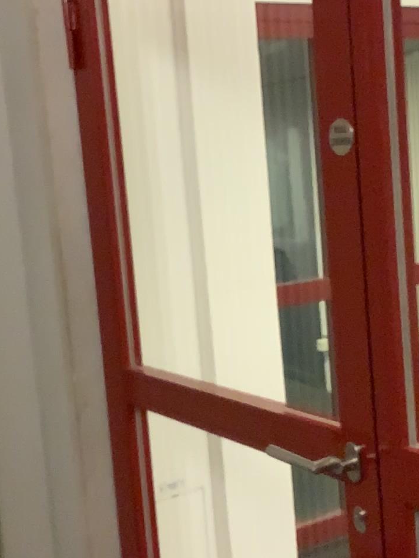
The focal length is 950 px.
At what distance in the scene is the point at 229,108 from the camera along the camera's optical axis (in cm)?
279

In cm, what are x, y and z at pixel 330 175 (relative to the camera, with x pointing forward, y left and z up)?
(152, -19, 17)

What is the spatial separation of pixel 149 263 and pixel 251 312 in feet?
1.16

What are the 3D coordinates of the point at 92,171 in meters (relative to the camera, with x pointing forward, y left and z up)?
(2.30, 0.28, 0.26)

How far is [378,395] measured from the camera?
1524 mm

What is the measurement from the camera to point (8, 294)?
8.93 feet

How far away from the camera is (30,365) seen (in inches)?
108

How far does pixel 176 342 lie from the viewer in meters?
2.79

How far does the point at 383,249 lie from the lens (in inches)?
57.9

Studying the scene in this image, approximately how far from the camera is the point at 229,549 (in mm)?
2862

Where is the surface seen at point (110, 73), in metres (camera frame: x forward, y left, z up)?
(2.42, 0.25, 0.52)

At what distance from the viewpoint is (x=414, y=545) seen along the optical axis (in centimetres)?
153

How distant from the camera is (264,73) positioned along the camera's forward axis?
334 cm
